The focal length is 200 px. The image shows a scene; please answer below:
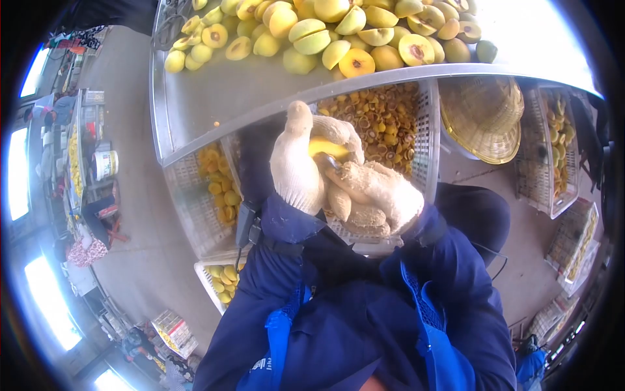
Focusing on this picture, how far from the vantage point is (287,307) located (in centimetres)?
28.5

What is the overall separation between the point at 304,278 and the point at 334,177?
0.283m

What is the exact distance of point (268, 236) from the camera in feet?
0.871

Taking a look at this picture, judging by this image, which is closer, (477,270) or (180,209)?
(477,270)

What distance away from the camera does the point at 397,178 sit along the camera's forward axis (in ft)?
0.769

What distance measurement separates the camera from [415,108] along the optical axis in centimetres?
53.3

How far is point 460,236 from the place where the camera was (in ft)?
0.818

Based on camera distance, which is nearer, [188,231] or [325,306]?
[325,306]

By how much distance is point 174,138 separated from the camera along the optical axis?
0.454 m

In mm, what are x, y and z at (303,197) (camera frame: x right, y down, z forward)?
(-10, 6, 236)

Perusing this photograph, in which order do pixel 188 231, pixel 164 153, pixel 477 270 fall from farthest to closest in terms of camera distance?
pixel 188 231
pixel 164 153
pixel 477 270

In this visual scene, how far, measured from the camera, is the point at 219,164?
0.789 metres

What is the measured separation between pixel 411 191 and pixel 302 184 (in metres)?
0.146

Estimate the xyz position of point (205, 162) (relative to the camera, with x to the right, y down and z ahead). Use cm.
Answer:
(-47.8, -13.3, 80.6)

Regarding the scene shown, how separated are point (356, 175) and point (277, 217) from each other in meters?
0.110

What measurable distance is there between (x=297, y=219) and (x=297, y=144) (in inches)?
3.75

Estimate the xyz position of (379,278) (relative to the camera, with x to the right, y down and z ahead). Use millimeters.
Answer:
(129, 163, 340)

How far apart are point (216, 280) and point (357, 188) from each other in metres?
0.760

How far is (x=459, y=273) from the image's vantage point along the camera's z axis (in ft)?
0.747

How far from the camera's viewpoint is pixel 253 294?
0.288 metres

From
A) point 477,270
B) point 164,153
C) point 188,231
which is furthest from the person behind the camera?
point 188,231

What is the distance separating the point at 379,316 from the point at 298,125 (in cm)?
25.9
